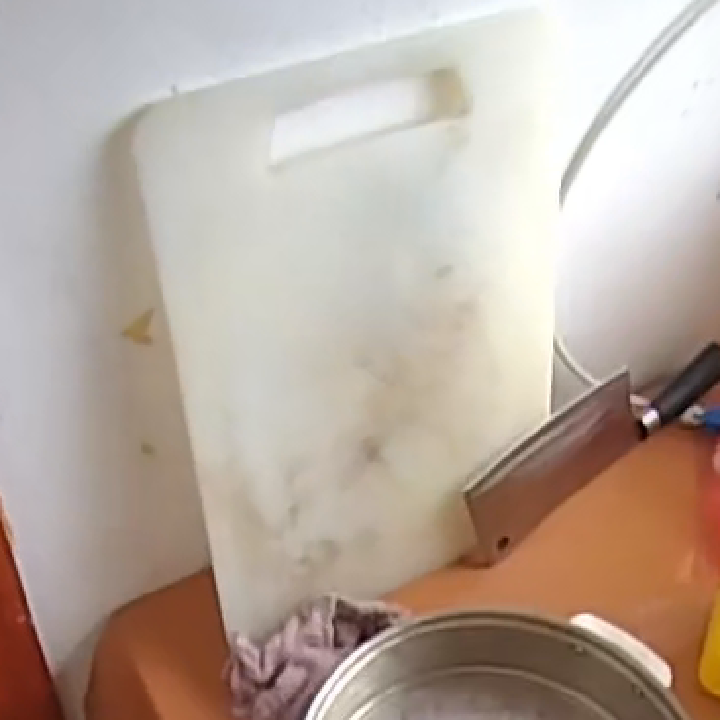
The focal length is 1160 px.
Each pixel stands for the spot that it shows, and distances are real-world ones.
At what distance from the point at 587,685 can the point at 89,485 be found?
0.346 metres

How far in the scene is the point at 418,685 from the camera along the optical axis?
0.743 meters

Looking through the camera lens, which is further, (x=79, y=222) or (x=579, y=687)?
(x=579, y=687)

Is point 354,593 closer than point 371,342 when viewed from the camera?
No

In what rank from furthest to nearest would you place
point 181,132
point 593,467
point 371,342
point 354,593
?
1. point 593,467
2. point 354,593
3. point 371,342
4. point 181,132

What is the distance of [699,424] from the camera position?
914mm

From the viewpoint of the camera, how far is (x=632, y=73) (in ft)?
2.369

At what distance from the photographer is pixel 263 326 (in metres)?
0.646

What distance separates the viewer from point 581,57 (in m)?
0.690

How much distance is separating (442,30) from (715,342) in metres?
0.418

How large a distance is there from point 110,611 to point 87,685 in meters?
0.071

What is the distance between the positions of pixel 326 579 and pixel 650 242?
1.095 feet

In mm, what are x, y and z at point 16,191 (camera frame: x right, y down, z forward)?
(-164, -80, 563)

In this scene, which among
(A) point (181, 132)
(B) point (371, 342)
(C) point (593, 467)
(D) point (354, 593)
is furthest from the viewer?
(C) point (593, 467)

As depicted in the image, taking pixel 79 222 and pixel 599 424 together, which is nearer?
pixel 79 222

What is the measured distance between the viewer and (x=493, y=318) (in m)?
0.741

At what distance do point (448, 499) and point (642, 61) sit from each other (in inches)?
12.00

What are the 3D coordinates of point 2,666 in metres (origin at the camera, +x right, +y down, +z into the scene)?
(-0.229, 0.196, 0.736)

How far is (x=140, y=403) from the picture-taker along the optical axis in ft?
2.286

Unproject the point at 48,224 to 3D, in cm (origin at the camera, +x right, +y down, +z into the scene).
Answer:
(-15.6, -6.7, 58.8)

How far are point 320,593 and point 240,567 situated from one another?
6.6 centimetres

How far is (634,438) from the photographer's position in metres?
0.891

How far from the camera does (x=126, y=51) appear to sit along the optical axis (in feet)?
1.822
